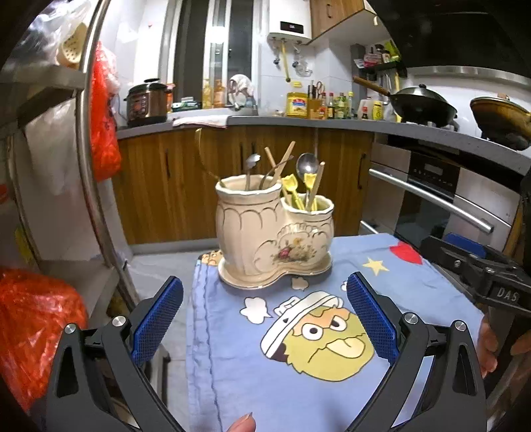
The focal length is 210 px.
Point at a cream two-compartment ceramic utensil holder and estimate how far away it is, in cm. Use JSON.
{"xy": [273, 229], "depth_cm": 24.8}
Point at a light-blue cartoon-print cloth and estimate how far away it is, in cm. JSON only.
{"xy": [298, 381], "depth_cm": 16.1}
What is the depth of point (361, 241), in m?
0.411
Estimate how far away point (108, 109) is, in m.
0.604
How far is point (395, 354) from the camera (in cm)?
5.3
